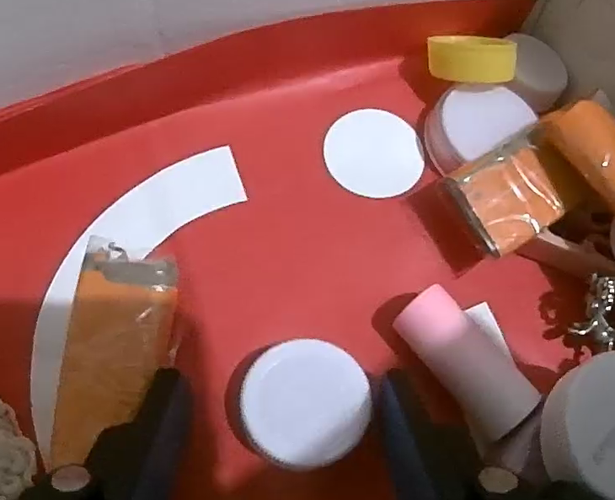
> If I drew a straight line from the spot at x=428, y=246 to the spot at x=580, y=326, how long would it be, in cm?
My estimate is 5.1 cm.
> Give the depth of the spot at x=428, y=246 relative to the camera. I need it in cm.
Roughly 14.8 cm.
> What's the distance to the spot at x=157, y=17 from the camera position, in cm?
Maybe 12.2 cm.
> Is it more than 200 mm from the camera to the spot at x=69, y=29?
No
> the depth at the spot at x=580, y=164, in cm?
About 12.7 cm.
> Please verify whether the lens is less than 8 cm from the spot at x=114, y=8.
No
